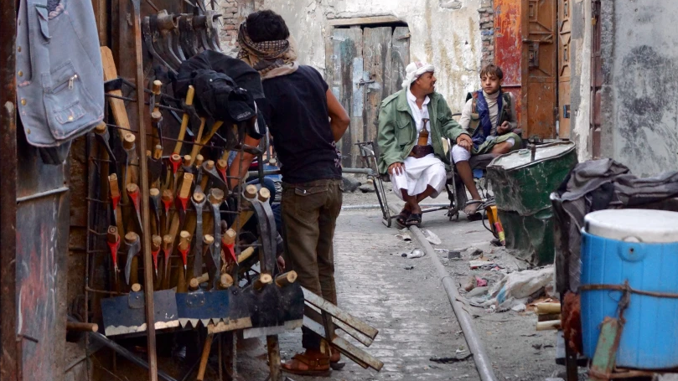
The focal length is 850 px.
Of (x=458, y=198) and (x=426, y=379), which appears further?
(x=458, y=198)

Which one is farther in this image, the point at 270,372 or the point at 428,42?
the point at 428,42

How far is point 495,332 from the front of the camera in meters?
5.91

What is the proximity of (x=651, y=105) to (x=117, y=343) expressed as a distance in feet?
16.9

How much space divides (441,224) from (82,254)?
6.75 m

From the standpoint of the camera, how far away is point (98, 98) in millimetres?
3291

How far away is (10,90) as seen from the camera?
2915 millimetres

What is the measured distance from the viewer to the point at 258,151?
450cm

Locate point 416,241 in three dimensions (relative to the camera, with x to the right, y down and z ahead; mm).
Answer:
(864, 567, 9445)

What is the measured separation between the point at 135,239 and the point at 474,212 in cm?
669

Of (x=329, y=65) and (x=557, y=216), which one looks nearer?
(x=557, y=216)

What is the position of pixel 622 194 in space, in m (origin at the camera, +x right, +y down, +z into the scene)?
(1.32, 0.02, 3.97)

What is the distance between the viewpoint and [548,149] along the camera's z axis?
24.4ft

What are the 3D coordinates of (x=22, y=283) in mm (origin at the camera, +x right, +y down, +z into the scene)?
(-1161, 341, 3111)

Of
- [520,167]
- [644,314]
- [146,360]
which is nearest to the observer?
[644,314]

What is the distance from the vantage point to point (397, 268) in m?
8.22

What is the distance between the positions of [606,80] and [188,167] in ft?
15.5

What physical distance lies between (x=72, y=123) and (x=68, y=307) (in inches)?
46.5

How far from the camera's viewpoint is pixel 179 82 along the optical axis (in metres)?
4.18

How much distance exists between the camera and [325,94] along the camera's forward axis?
4979 mm

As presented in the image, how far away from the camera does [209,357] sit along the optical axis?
4.71 m

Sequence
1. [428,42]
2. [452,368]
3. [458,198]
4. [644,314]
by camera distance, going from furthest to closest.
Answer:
[428,42], [458,198], [452,368], [644,314]

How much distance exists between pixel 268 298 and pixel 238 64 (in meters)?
1.21
